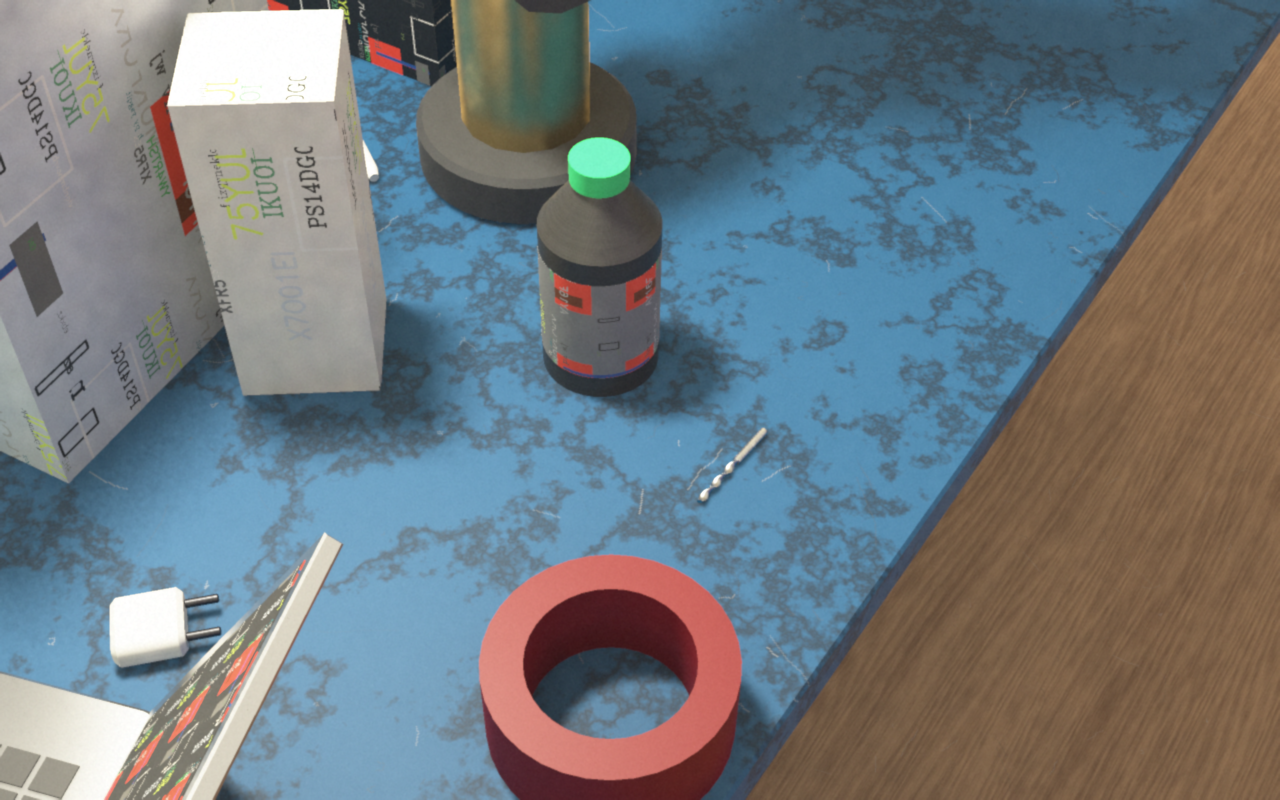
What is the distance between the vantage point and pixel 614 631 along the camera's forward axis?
73.8cm

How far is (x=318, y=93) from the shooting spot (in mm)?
712

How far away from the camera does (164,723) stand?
2.103 feet

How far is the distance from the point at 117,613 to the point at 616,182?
0.31 meters

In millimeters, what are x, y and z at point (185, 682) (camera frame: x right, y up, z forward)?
(-188, -117, 658)

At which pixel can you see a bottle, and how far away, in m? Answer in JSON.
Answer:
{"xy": [600, 275], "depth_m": 0.787}

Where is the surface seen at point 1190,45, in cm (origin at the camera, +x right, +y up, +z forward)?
(37.2, 24.0, 107.3)

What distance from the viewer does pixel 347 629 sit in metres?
0.75

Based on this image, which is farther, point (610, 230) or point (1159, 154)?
point (1159, 154)

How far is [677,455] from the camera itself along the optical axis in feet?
2.71

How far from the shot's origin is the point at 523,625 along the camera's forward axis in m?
0.70

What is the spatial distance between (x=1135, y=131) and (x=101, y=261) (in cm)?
63.4

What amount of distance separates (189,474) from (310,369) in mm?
82

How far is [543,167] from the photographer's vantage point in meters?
0.93

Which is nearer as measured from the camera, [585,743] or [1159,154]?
[585,743]

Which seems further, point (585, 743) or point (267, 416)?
point (267, 416)

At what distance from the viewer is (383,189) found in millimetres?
965

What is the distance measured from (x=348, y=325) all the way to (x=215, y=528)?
0.12 metres
